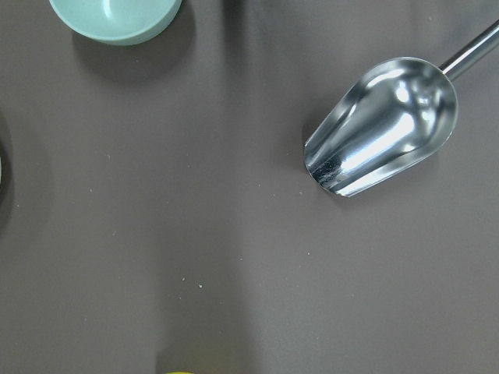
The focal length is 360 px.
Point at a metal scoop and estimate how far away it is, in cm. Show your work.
Position in the image: (395, 117)
Endpoints: (385, 62), (433, 152)
Size in pixels = sqrt((433 - 385)^2 + (152 - 62)^2) = 102 px
Actual size: about 9.6 cm
Distance = focal length * actual size / size in pixels = 360 * 9.6 / 102 = 33.9 cm
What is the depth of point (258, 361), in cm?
37.7
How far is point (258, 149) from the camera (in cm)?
38.1
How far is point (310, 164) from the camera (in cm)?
36.9
